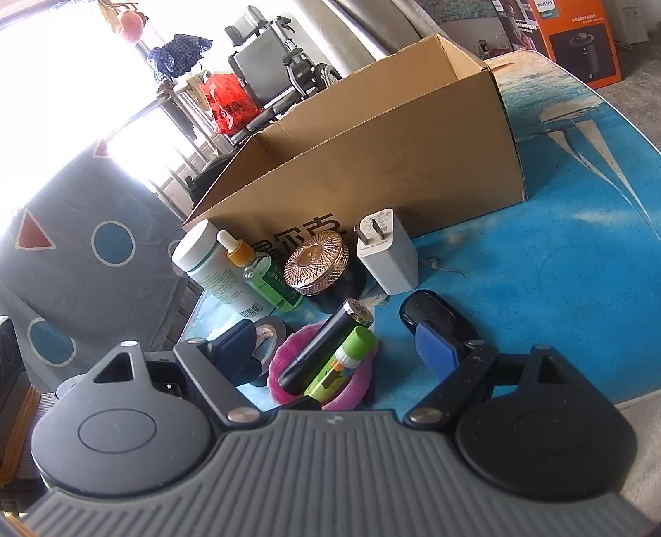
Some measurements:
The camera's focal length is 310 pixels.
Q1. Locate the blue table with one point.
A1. column 558, row 289

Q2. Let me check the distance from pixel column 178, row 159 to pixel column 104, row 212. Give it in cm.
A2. 69

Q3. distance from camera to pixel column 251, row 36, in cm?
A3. 161

